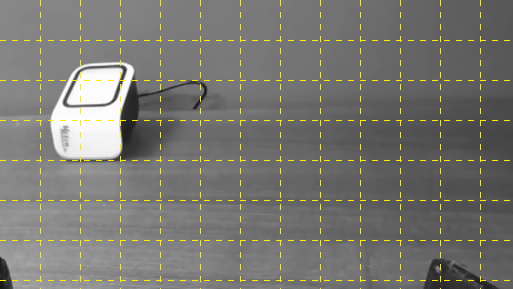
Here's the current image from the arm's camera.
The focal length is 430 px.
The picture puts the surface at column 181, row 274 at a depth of fourteen inches.
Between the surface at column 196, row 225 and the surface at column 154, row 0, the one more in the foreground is the surface at column 196, row 225.
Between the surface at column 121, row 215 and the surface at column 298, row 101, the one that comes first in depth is the surface at column 121, row 215.
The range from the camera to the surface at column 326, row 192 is seventeen inches.
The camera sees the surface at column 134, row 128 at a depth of twenty-three inches.
